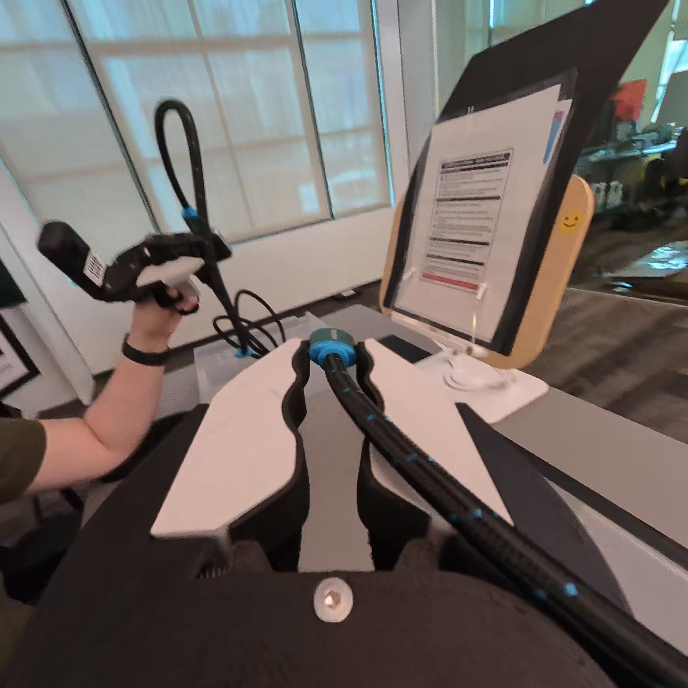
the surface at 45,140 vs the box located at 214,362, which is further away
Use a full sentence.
Comparing the box located at 214,362 and the surface at 45,140, the more distant object is the surface at 45,140.

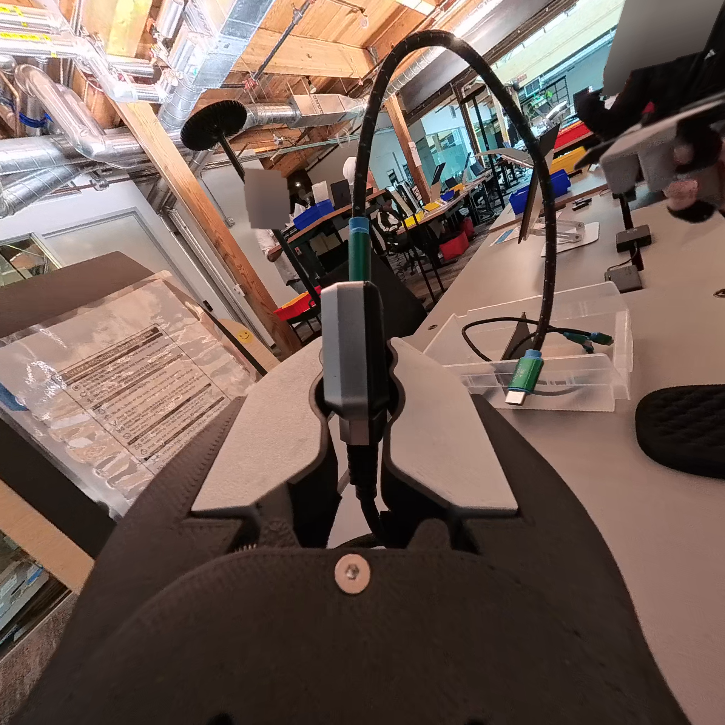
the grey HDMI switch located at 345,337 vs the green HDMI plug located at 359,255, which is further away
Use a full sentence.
Comparing the green HDMI plug located at 359,255 and the grey HDMI switch located at 345,337, the more distant object is the green HDMI plug.

